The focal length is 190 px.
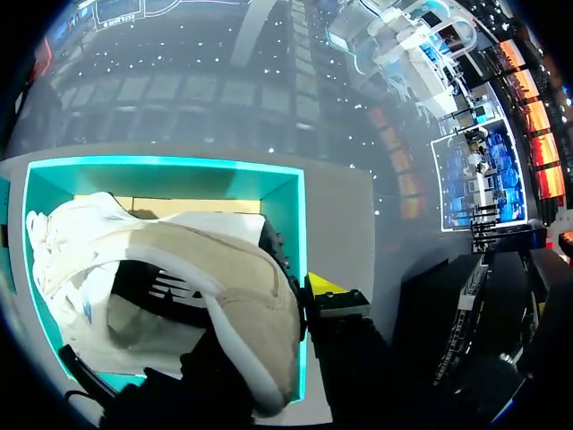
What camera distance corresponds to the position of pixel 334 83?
44.6 cm

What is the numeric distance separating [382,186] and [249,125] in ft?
1.205

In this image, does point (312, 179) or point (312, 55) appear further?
point (312, 55)

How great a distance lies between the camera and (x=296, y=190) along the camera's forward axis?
18.9 cm

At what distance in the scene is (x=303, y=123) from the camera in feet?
1.241

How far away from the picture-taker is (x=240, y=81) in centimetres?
32.7

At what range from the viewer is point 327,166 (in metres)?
0.389

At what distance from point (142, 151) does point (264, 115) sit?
0.783 ft

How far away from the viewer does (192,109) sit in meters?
0.282

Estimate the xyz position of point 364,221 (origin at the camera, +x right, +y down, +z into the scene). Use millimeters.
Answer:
(177, 34, 415)

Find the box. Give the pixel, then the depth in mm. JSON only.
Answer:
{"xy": [291, 233], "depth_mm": 197}

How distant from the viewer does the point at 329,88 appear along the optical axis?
43.4 cm

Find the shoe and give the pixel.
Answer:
[179, 269]

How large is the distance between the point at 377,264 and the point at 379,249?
4.4cm

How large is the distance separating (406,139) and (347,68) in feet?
1.108

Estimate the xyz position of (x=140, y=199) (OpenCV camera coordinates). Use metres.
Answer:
(-0.226, -0.012, 0.225)

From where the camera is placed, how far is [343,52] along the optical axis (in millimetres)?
511

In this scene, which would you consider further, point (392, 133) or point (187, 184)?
point (392, 133)
